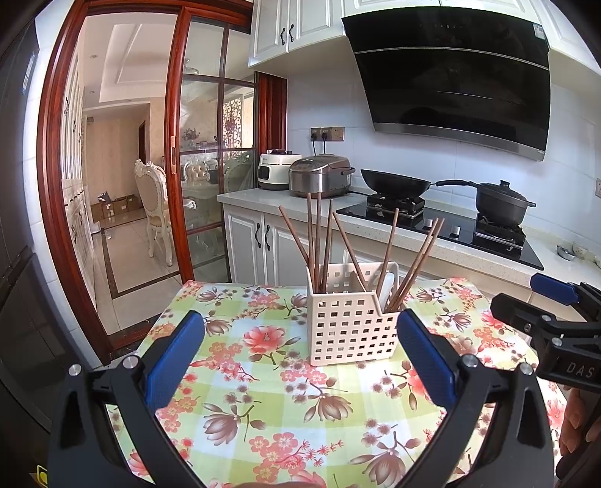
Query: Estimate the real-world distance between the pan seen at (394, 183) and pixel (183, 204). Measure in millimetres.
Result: About 1185 mm.
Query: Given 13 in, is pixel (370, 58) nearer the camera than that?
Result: No.
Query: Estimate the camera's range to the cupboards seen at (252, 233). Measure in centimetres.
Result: About 120.1 cm.
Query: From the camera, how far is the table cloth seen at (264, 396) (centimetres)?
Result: About 28.6 cm.
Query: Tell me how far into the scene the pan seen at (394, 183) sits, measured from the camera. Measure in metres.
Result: About 0.824 m.
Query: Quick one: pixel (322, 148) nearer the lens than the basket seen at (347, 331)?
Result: No.
